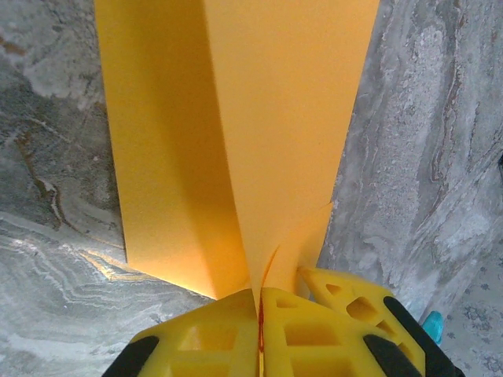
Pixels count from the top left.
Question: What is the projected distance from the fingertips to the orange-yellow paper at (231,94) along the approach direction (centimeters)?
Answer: 1.6 cm

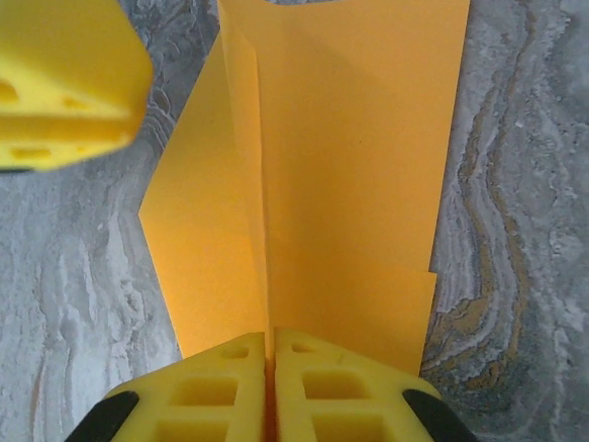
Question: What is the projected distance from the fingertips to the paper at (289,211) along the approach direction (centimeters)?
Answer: 3.6 cm

